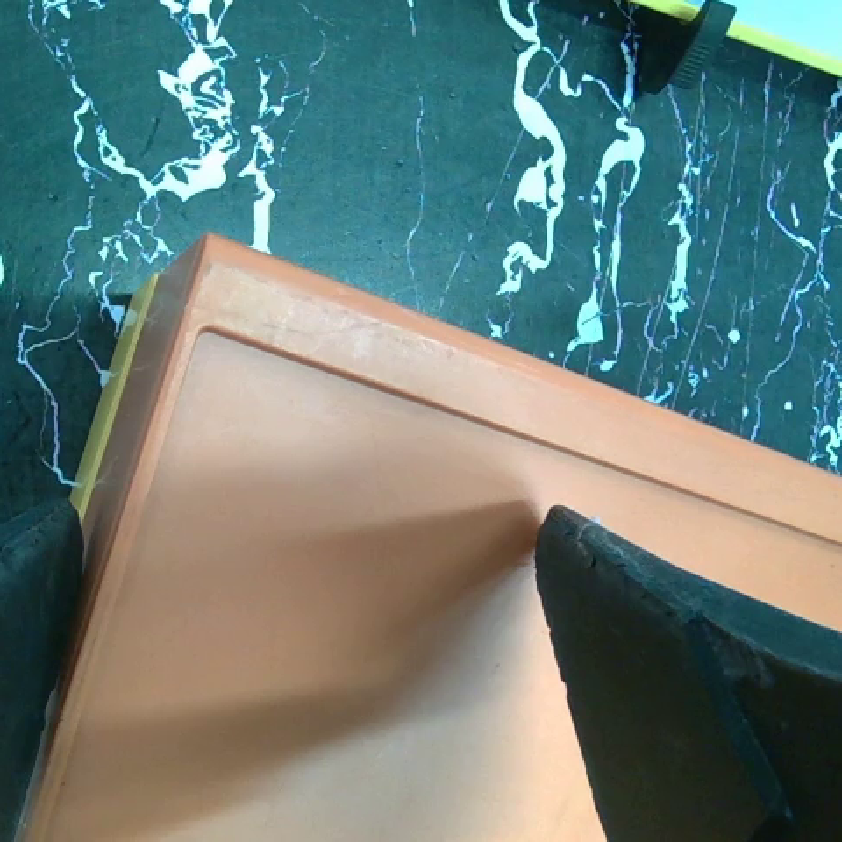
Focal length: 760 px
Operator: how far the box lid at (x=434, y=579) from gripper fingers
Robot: Around 2.7 centimeters.
